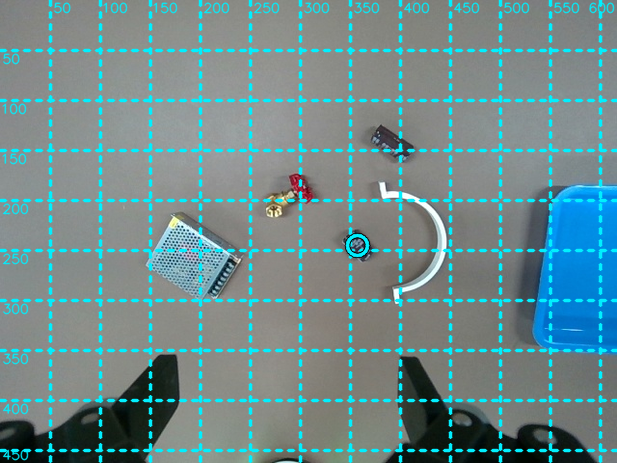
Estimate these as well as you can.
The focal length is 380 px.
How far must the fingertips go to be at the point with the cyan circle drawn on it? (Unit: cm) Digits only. 43.5
